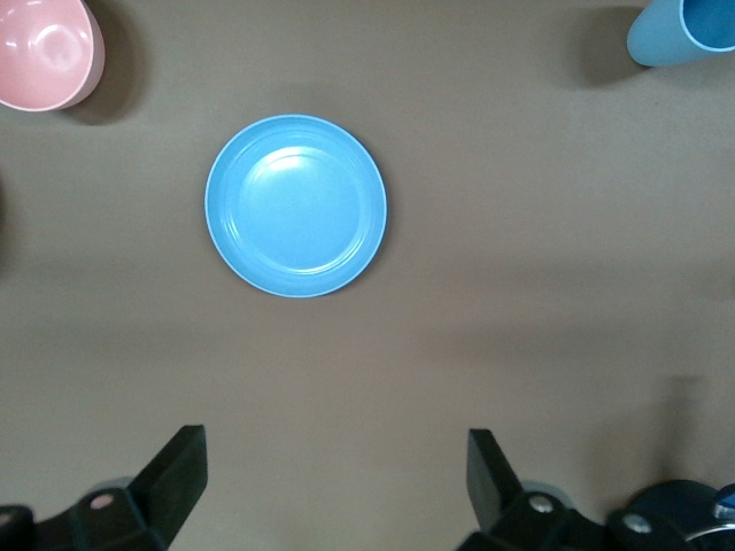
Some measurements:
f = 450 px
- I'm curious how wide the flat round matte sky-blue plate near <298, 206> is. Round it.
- The flat round matte sky-blue plate near <298, 206>: about 20 cm.
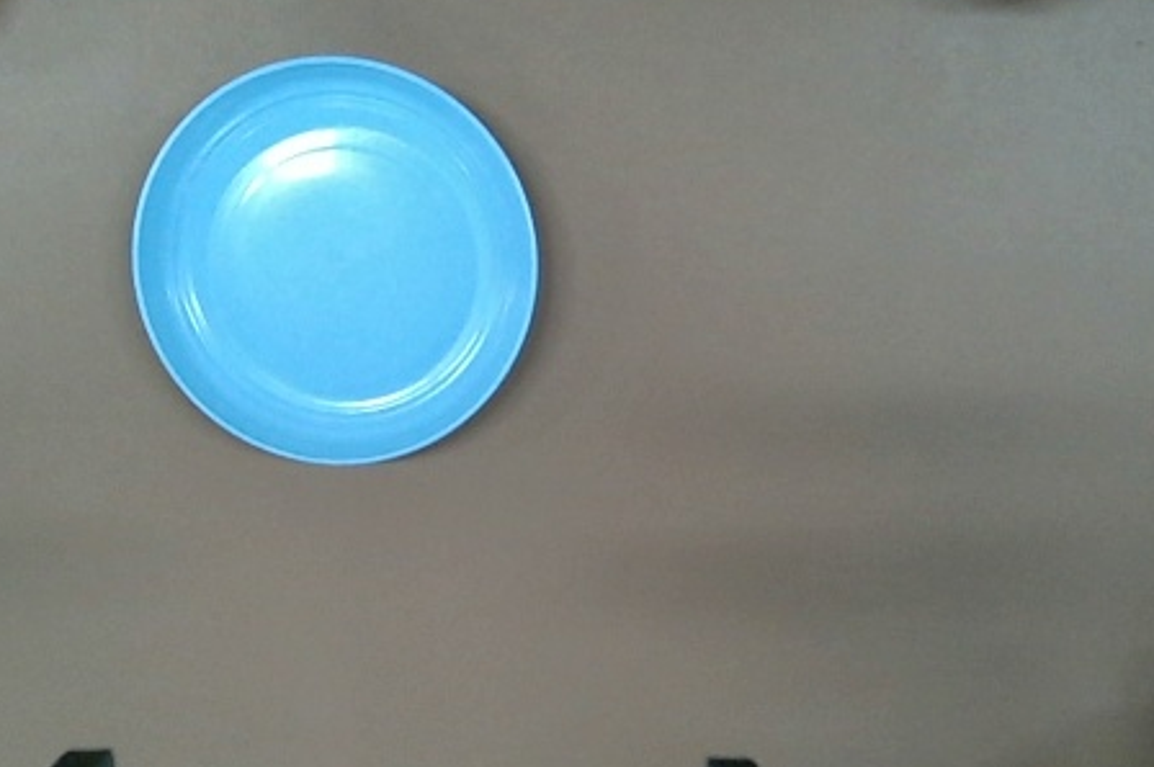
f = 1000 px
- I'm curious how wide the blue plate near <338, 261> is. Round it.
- The blue plate near <338, 261>: about 20 cm.
